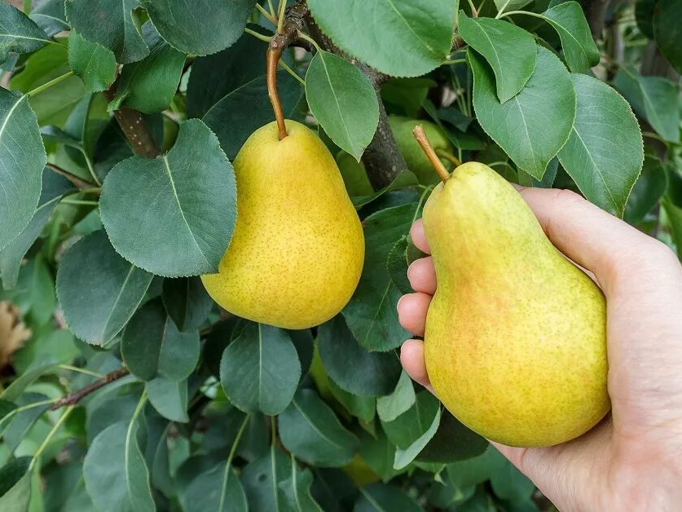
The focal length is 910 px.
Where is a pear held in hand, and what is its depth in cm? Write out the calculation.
Position in the image: (510, 317)
Opposite edges: (459, 166), (552, 444)
Apparent size = √((552 − 459)² + (444 − 166)²) = 293 px
Real size ≈ 11.5 cm
Depth = focal length × real size ÷ apparent size = 910 × 11.5 ÷ 293 = 35.7 cm
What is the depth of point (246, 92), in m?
0.42
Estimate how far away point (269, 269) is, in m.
0.37
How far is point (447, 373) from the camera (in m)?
0.36
